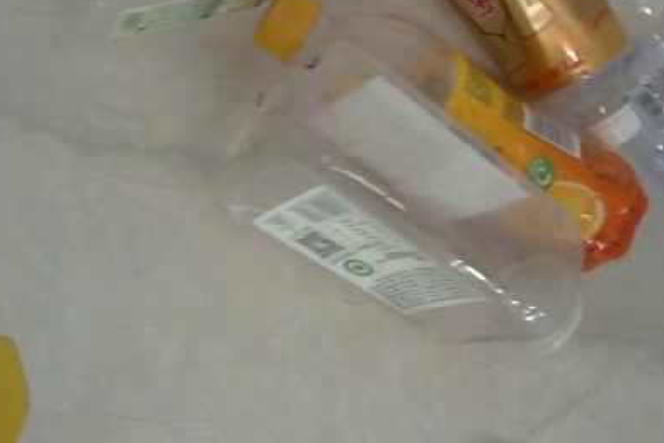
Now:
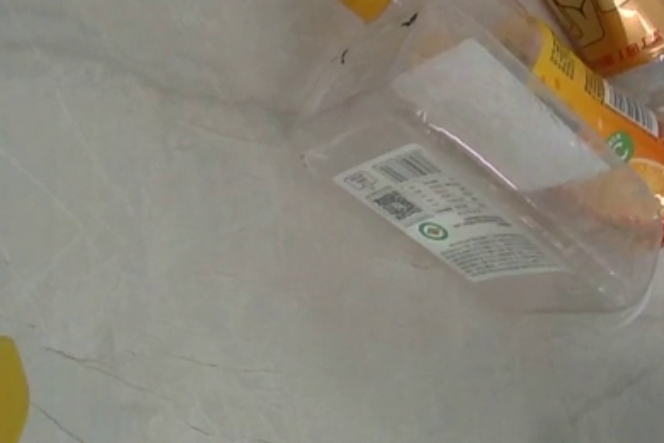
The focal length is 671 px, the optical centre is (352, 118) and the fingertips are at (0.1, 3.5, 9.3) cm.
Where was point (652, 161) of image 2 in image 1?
[576, 183]
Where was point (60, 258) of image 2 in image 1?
out of view
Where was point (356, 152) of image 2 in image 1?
[273, 194]
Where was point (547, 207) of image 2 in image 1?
[464, 239]
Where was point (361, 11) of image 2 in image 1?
[277, 52]
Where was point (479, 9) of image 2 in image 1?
[388, 47]
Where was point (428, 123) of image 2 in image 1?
[334, 166]
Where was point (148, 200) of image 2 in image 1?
[67, 255]
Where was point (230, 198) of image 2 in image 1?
[153, 247]
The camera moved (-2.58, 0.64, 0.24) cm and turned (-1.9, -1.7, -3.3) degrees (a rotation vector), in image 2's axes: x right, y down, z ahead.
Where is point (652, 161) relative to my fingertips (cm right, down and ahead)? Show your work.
Same point in image 1: (576, 183)
Lens distortion: small
Without the rotation = (576, 183) rotated by (1.9, 1.7, 3.3) degrees = (594, 175)
Parallax in x = 594 - 652 = -58 px
Pixels from centre = 594 - 352 = 242 px
Depth = (focal length × move right - pixels from centre × move ahead) / parallax = (671 × (-2.58) - 242 × 0.24) / (-58) = (-1731.18 - 58.08) / (-58) = -1789.26 / (-58) = 30.8 cm
Right of the camera = (x - centre x) × depth / focal length = (652 - 352) × 30.8 / 671 = 13.8 cm
Down from the camera = (y - centre y) × depth / focal length = (161 - 118) × 30.8 / 671 = 2.0 cm
From the fingertips = (right, down, depth) - fingertips = (13.8, 2.0, 30.8) - (0.1, 3.5, 9.3) = (13.7, -1.5, 21.5) cm
Is that point where the fingertips would close? no
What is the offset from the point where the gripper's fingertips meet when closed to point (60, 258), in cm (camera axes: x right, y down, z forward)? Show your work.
Same point in image 1: out of view, so can't triangulate
Depth by eye ≈ 24.1 cm
Right of the camera = (x - centre x) × depth / focal length = (60 - 352) × 24.1 / 671 = -10.5 cm
Down from the camera = (y - centre y) × depth / focal length = (258 - 118) × 24.1 / 671 = 5.0 cm
From the fingertips = (right, down, depth) - fingertips = (-10.5, 5.0, 24.1) - (0.1, 3.5, 9.3) = (-10.6, 1.5, 14.8) cm
Is that point where the fingertips would close? no
